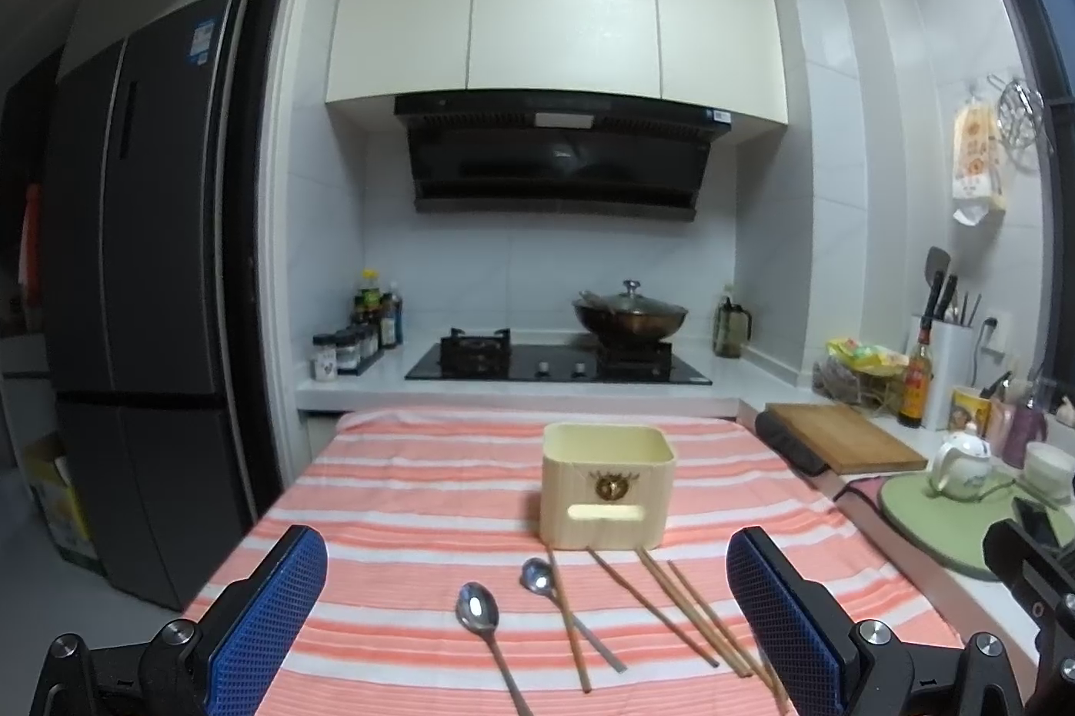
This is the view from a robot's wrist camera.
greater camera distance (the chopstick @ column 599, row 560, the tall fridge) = The tall fridge.
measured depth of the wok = 115.4 cm.
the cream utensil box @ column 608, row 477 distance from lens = 53.4 cm.
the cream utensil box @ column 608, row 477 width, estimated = 15.4 cm.
